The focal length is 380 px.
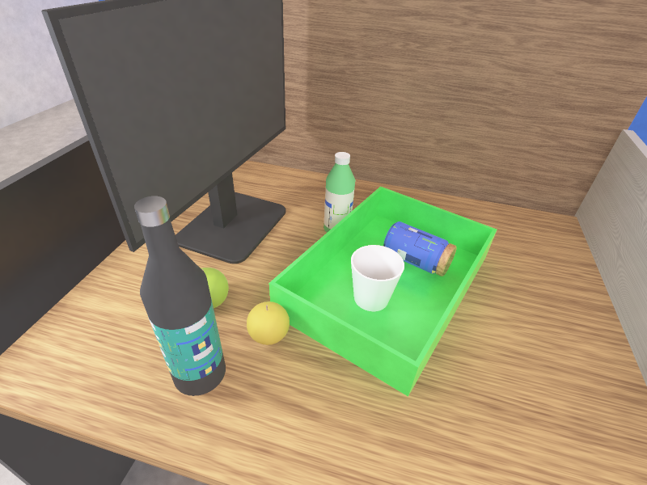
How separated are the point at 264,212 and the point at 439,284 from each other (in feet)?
1.35

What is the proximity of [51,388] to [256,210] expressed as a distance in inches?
19.64

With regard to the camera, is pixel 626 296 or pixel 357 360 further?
pixel 626 296

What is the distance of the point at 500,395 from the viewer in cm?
56.6

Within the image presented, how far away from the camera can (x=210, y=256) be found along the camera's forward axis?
769mm

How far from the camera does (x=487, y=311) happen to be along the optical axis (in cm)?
69.1

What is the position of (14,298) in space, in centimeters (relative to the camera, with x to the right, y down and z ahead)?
(-53.2, 9.7, 66.4)

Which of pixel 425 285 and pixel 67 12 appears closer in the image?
pixel 67 12

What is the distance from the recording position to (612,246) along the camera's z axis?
75.7 cm

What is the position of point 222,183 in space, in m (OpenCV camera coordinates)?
(-0.204, -0.119, 0.781)

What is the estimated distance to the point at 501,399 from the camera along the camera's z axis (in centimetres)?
56.1

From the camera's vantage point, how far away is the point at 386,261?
683 millimetres

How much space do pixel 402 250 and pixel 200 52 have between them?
48.8cm

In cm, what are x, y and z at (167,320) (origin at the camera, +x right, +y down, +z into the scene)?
(-17.8, 8.9, 44.0)

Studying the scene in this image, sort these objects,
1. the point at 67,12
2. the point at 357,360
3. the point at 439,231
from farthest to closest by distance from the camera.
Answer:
the point at 439,231 > the point at 357,360 > the point at 67,12

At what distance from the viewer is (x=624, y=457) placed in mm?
505

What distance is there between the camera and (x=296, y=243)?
816mm

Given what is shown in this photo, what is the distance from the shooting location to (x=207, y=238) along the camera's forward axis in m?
0.80

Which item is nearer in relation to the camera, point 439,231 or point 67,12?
point 67,12

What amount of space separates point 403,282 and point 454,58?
501 mm

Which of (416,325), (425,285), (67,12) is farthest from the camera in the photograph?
(425,285)

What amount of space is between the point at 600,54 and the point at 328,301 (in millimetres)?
723

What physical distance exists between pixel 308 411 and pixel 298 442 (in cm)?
4.3
